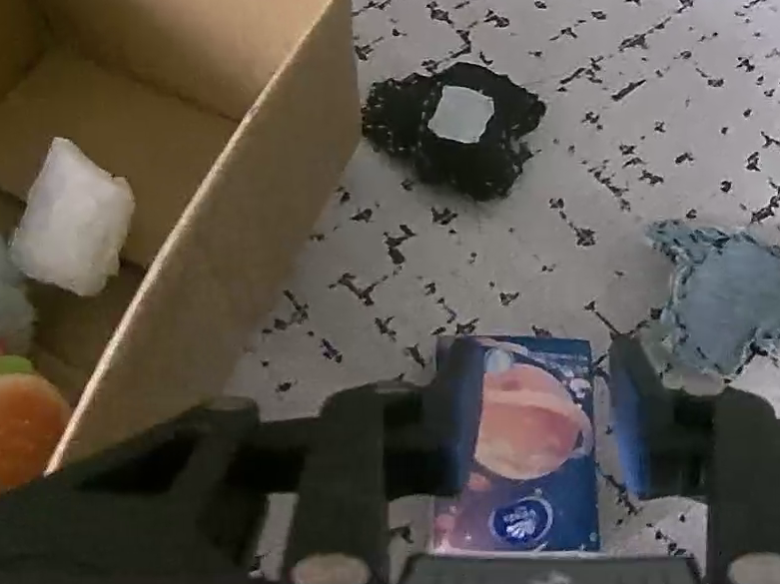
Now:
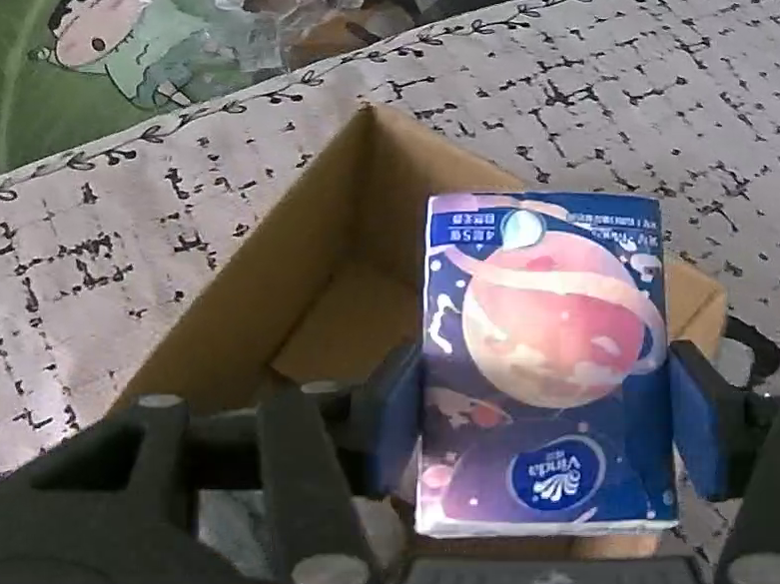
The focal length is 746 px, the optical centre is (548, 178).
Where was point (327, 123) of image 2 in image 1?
out of view
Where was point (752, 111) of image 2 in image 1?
out of view
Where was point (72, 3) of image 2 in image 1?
out of view
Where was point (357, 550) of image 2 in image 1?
on the gripper
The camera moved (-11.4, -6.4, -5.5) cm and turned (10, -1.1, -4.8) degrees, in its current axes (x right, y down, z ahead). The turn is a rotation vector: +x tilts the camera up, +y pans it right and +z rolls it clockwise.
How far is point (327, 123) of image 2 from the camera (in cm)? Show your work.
Match in image 1: out of view, so can't triangulate
Estimated depth ≈ 36.1 cm
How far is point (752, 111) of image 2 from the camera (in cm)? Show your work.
Match in image 1: out of view, so can't triangulate
Estimated depth ≈ 46.8 cm
